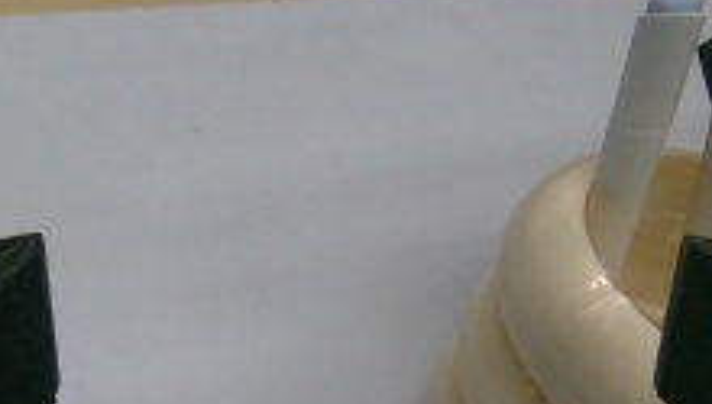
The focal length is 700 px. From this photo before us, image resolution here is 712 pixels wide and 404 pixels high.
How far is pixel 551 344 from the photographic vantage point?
154 mm

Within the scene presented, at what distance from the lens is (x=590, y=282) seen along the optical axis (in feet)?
0.50

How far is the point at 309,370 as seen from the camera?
0.24 meters

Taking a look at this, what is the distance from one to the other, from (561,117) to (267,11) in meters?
0.17

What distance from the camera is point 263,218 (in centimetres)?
28.6

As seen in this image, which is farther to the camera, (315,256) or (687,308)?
(315,256)

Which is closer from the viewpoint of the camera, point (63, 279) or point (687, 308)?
point (687, 308)

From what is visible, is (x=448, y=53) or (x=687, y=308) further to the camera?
(x=448, y=53)

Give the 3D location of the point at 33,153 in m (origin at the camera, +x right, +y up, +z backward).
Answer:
(-0.134, 0.020, -0.286)

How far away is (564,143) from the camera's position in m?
0.37

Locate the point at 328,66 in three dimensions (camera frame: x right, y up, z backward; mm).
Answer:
(-15, 71, -377)

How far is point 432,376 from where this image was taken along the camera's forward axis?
0.23 m

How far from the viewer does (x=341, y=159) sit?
0.32 metres

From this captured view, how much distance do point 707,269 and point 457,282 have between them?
0.19m

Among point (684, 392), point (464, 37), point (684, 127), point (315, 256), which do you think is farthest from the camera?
point (464, 37)

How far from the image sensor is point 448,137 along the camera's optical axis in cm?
35.1

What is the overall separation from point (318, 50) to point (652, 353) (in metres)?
0.28

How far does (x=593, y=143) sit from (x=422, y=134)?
0.09m

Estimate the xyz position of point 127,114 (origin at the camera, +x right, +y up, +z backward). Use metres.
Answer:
(-0.104, 0.040, -0.317)

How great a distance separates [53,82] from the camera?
0.32 metres

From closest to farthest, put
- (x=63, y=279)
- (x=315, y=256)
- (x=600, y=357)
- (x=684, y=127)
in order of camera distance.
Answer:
1. (x=600, y=357)
2. (x=63, y=279)
3. (x=315, y=256)
4. (x=684, y=127)

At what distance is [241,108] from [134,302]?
0.412 ft

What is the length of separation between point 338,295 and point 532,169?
0.13 metres
